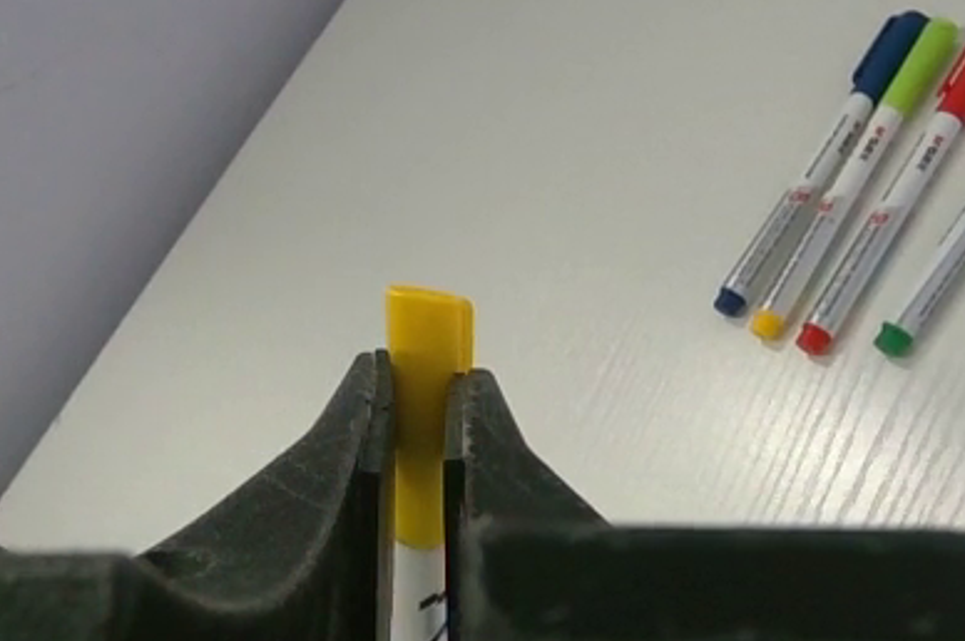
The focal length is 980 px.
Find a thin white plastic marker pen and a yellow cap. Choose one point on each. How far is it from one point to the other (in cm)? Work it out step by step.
Thin white plastic marker pen: pixel (911, 83), depth: about 36.2 cm
Yellow cap: pixel (431, 324), depth: about 14.4 cm
Offset in the image plane: about 18.6 cm
Depth offset = 36.2 - 14.4 = 21.8 cm
Distance = sqrt(offset in the image plane^2 + depth offset^2) = sqrt(18.6^2 + 21.8^2) = 28.7 cm
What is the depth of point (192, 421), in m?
0.56
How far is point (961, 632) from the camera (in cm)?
3.2
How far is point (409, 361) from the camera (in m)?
0.14
